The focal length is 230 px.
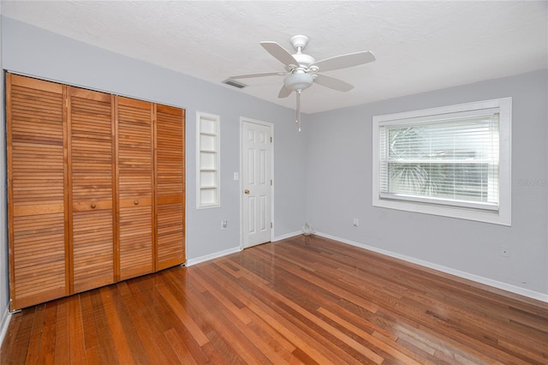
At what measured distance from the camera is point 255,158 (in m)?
3.92

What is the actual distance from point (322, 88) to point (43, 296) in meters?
3.86

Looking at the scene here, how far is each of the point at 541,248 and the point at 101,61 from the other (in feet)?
16.8

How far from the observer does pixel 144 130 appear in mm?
2713

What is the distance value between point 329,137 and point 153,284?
12.0 feet

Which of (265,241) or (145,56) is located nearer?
(145,56)

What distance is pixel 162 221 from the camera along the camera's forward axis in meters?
2.90

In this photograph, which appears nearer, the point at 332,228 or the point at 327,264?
the point at 327,264

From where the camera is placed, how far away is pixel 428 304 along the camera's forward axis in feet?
7.61

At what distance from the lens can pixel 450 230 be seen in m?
3.08

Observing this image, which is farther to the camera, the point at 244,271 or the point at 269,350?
the point at 244,271

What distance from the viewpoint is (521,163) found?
2598mm

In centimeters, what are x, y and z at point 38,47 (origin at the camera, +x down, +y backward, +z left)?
(-121, -206, 211)

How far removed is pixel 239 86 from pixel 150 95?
1182 millimetres

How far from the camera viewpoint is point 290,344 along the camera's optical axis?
5.80 feet

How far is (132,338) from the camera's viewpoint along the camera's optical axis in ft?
5.93

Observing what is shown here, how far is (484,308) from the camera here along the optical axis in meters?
2.29

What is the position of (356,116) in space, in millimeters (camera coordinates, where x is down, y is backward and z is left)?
(-1150, -4023, -1451)

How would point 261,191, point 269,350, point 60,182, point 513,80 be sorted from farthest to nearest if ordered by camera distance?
point 261,191 > point 513,80 > point 60,182 > point 269,350

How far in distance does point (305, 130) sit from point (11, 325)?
183 inches

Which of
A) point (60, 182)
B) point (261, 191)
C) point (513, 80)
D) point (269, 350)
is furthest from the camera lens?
point (261, 191)

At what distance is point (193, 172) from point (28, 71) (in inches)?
69.1

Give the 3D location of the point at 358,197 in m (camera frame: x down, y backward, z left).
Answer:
(0.26, -4.05, -1.49)
